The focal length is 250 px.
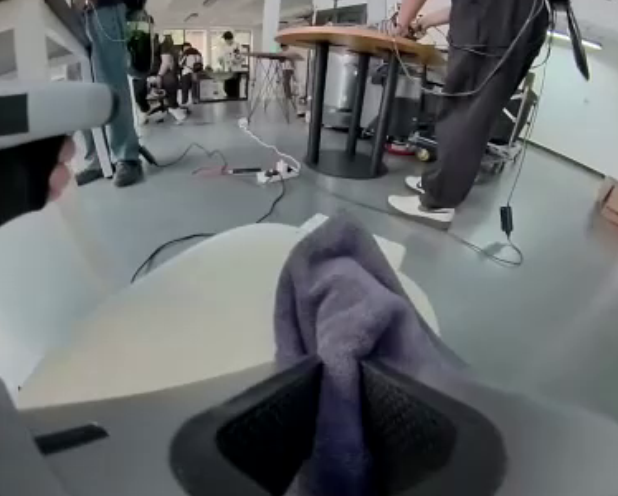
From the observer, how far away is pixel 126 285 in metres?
0.676

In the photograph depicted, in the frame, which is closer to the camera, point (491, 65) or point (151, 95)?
point (491, 65)

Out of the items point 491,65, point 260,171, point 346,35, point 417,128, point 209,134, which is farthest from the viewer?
point 209,134

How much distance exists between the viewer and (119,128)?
45.00 inches

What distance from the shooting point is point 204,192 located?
115.7cm

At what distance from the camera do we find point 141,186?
121.6 centimetres

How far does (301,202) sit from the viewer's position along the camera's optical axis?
111.3cm

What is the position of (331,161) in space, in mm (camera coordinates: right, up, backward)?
(143, 582, -1598)

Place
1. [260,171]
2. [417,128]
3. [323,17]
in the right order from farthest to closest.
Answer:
[323,17] → [417,128] → [260,171]

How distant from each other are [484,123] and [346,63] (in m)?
1.832

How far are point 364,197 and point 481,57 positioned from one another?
78.2 centimetres

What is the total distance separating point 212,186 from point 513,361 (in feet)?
4.598

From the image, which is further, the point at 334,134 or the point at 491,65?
the point at 334,134

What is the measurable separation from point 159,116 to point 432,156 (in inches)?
130.22

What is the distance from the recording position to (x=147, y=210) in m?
1.012

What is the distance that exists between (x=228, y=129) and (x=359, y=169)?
1.479 m

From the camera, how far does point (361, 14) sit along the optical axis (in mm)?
2690

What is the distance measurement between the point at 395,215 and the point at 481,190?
2.822ft

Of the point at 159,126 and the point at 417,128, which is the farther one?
the point at 159,126

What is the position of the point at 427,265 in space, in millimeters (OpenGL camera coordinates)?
(410, -64, -808)

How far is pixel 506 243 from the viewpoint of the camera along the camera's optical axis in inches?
36.46

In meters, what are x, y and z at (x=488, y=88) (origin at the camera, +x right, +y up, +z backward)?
(0.586, 0.530, -0.605)

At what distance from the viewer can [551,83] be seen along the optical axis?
264.5 centimetres
